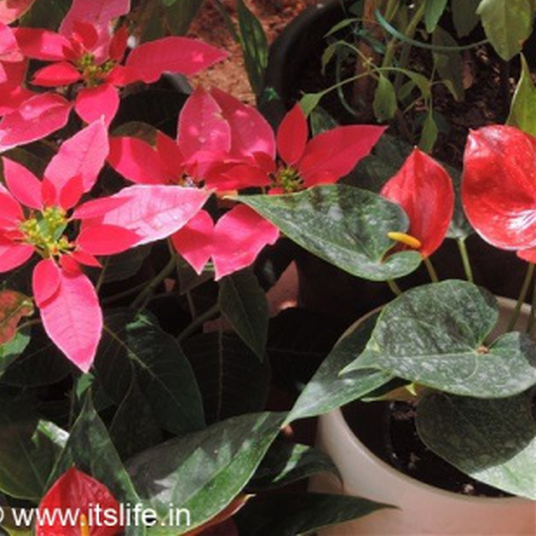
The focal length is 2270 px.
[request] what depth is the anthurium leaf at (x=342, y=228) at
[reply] The anthurium leaf at (x=342, y=228) is at a depth of 5.2 feet.
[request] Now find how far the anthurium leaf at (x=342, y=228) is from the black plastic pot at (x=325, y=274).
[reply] The black plastic pot at (x=325, y=274) and the anthurium leaf at (x=342, y=228) are 1.4 feet apart.
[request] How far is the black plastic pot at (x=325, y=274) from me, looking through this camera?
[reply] Relative to the camera, the black plastic pot at (x=325, y=274) sits at a depth of 6.5 feet.
